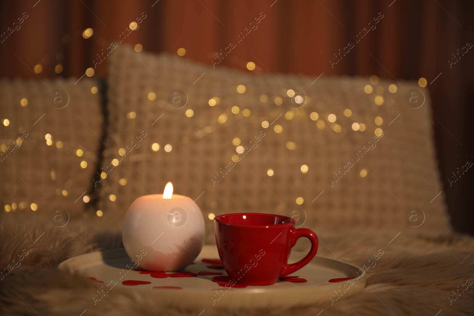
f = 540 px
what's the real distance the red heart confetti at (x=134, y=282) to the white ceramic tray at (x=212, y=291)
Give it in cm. roughly 8.3 cm
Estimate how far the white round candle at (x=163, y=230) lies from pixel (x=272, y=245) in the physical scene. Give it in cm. roughly 11.4 cm
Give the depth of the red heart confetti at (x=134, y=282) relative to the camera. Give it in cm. roughly 49.3 cm
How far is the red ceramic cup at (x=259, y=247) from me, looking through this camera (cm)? roughly 50.5 cm
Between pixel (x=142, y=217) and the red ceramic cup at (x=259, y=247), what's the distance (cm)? roughly 12.8 cm
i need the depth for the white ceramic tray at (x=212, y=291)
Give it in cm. roughly 45.3 cm
